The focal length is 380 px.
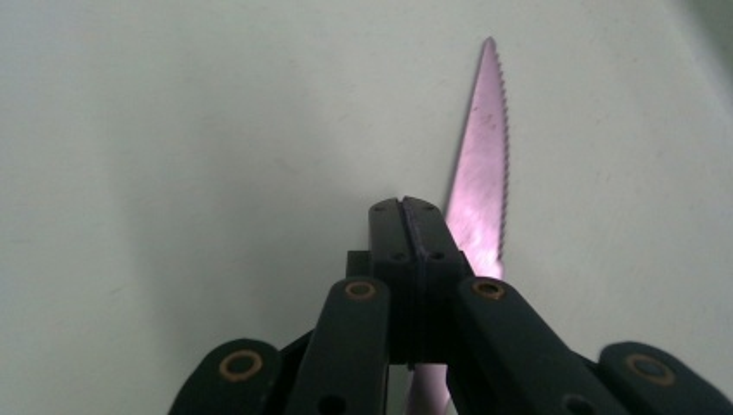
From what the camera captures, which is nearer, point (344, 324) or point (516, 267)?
point (344, 324)

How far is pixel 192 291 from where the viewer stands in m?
0.12

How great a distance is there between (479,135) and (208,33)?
9.7 centimetres

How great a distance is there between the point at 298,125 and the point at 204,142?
3.2 centimetres

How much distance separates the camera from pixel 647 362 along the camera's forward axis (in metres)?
0.06

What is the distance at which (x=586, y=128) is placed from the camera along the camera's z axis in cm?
11.5

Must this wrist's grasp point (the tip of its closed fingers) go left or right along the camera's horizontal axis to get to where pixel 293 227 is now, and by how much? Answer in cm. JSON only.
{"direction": "left", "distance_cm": 3.2}

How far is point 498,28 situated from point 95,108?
0.14m

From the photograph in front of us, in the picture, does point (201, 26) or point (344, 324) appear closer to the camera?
point (344, 324)

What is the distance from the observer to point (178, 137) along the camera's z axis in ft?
0.41

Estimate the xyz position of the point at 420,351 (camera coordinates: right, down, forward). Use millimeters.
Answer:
(11, 30, 78)

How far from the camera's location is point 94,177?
12.5cm

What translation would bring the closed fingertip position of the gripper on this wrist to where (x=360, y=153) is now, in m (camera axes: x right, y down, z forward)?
(-0.011, -0.024, 0.007)

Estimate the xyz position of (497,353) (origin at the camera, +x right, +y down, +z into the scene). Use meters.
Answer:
(0.019, 0.021, 0.055)

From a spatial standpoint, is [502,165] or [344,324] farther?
[502,165]

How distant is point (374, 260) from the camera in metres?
0.07

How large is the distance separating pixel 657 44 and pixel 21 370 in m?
0.23

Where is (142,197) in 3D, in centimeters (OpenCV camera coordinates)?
(-7.3, -0.3, 12.3)

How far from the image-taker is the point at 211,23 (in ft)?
0.42

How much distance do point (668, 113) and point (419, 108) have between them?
2.96 inches

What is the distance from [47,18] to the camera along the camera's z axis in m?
0.13

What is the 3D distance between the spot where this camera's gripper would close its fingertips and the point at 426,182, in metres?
0.02

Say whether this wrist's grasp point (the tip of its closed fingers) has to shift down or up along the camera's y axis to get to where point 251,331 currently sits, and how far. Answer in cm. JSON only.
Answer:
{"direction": "down", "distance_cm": 3.2}

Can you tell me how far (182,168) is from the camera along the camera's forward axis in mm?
123

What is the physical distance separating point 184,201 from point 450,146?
0.09 meters
